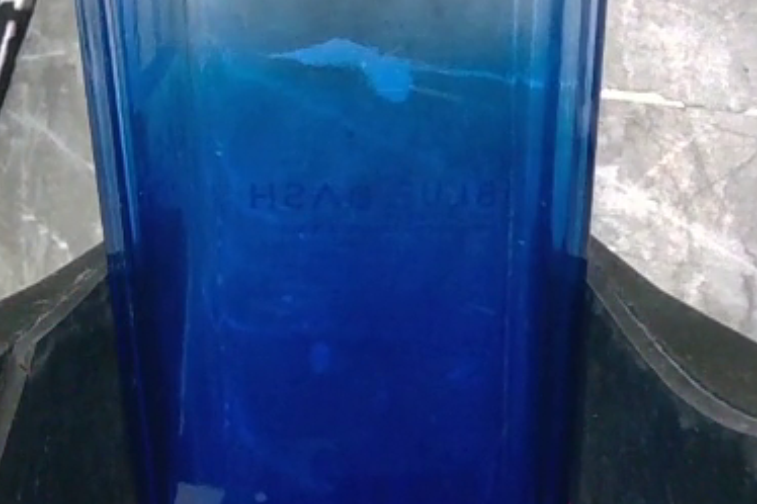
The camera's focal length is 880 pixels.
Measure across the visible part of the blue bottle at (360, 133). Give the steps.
Actual span ≈ 6.0 cm
Edge pixels: (96, 133), (594, 133)
Span in pixels = 594 − 96 = 498 px
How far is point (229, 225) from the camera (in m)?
0.106
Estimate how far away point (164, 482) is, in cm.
11.3
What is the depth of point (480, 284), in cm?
10.7
